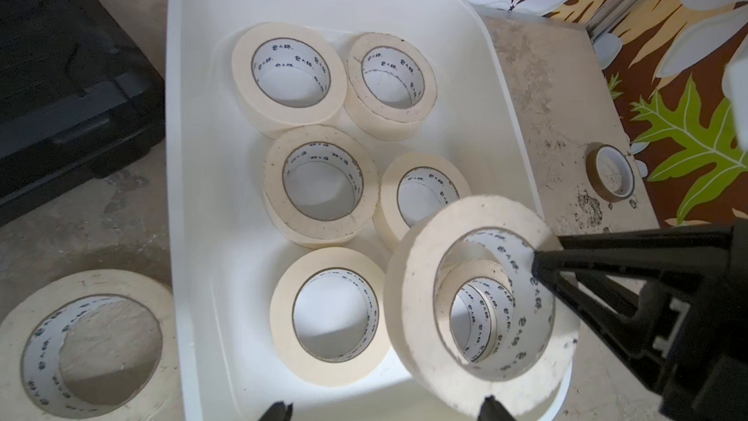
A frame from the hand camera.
* **the tape roll @ (288, 69) breadth (cm):** 11.5
* **the tape roll @ (288, 69) camera distance (cm):** 36.3
